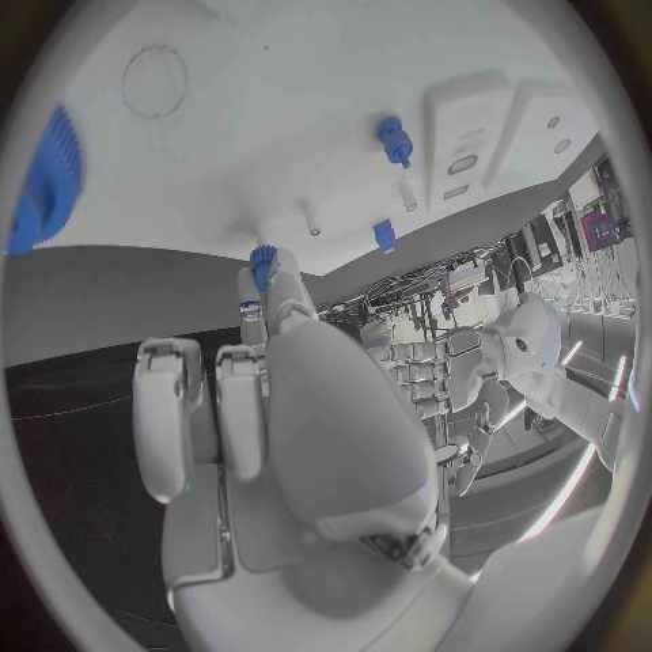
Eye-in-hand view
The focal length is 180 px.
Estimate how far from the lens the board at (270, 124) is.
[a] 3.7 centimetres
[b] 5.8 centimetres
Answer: [b]
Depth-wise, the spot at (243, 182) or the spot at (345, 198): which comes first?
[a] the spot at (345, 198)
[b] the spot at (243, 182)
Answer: [b]
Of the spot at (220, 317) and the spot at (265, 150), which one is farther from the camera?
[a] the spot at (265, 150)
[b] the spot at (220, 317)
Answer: [b]
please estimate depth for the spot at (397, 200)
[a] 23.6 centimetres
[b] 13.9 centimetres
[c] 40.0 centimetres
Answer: [b]
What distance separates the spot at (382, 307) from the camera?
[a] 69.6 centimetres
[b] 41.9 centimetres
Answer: [a]
